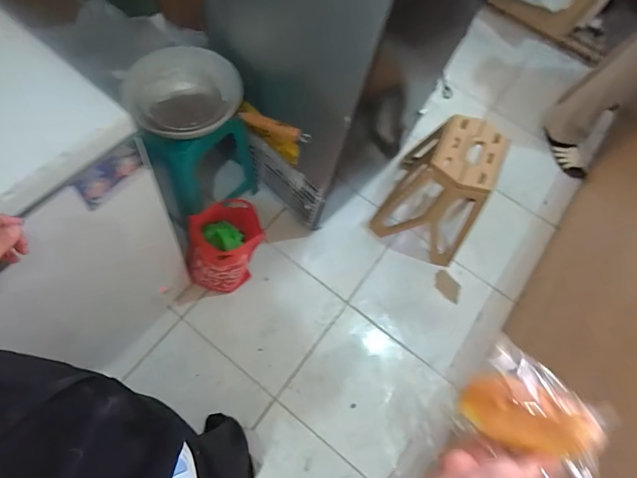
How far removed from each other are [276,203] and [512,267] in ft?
2.903

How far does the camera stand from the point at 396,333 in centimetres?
133.8

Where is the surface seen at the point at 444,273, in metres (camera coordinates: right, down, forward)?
(0.453, 0.126, 1.448)

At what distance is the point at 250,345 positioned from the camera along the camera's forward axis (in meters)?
1.245

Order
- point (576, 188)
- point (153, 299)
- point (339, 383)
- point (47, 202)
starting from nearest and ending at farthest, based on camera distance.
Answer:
point (47, 202), point (153, 299), point (339, 383), point (576, 188)

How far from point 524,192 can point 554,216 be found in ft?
0.459

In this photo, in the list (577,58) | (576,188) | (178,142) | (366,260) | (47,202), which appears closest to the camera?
(47,202)

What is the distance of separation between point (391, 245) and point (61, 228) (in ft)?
3.641

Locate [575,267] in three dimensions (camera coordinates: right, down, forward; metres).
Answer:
(0.809, 0.091, 1.298)

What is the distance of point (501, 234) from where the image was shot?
1519 millimetres

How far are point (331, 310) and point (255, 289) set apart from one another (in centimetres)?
27.1

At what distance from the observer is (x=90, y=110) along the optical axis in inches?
22.67

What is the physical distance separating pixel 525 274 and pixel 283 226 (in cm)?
88.4

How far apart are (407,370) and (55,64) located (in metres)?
1.210

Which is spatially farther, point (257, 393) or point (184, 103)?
point (257, 393)

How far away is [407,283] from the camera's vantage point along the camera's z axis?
1.432m

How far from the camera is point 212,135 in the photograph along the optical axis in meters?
1.027

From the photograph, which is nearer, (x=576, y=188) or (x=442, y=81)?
(x=576, y=188)

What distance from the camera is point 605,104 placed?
1554 millimetres

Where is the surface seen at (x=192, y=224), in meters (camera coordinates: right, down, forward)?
(-0.367, -0.042, 1.091)

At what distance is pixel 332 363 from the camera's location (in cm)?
125.6

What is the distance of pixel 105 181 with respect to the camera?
62.7cm

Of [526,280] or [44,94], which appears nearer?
[44,94]
